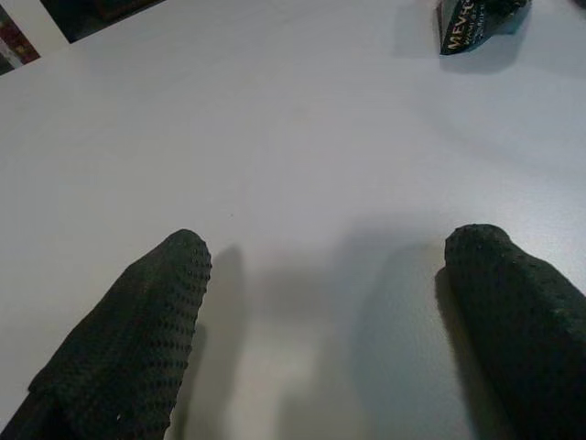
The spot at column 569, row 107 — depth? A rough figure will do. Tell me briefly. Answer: I'd say 134 millimeters.
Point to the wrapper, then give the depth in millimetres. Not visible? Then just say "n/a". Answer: column 476, row 19, 163 millimeters
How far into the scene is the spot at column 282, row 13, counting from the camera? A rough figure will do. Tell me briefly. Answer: Close to 255 millimeters.
